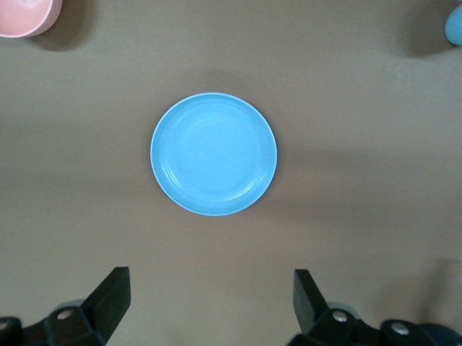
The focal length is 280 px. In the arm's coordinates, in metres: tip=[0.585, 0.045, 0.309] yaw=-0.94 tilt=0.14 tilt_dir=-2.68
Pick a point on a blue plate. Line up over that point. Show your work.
Blue plate: pixel (214, 154)
Spot straight below the gripper: (228, 163)
Gap right in the image: about -0.023 m
Gap up in the image: about 0.014 m
Image right, in the arm's axes = (cos(yaw), sin(yaw)) = (cos(-0.94), sin(-0.94)) = (0.590, -0.808)
Image up, in the arm's axes = (-sin(yaw), cos(yaw)) = (0.808, 0.590)
Move = gap right * image right + gap up * image up = -0.023 * (0.590, -0.808) + 0.014 * (0.808, 0.590) = (-0.002, 0.027) m
Target = tip + move = (0.585, 0.045) + (-0.002, 0.027) = (0.583, 0.072) m
Length of the move = sqrt((-0.002)^2 + 0.027^2) = 0.027 m
Lined up before the move (within 0.02 m)? 0.027 >= 0.02, so no
